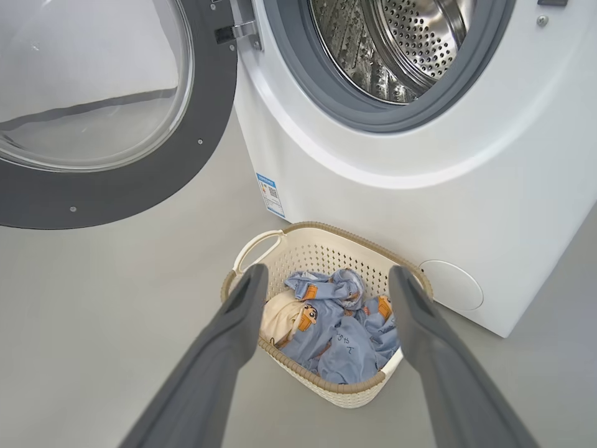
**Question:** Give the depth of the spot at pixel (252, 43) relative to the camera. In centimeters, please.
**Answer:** The spot at pixel (252, 43) sits about 47.2 centimeters away.

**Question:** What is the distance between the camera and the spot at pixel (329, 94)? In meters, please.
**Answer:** 0.446 meters, roughly.

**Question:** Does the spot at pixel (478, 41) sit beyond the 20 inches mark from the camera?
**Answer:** No

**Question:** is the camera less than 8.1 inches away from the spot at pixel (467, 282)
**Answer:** No

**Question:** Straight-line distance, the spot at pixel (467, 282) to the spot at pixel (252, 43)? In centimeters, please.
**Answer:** Roughly 47.7 centimeters.

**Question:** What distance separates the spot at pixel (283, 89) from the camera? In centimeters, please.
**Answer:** Around 49.2 centimeters.

